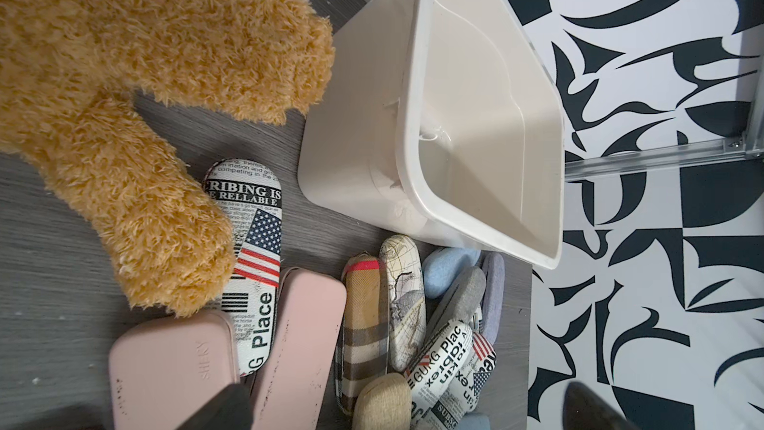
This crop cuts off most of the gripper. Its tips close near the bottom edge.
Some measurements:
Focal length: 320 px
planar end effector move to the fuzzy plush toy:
Left: 0.159 meters, then up: 0.095 meters.
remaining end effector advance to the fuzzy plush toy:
0.110 meters.
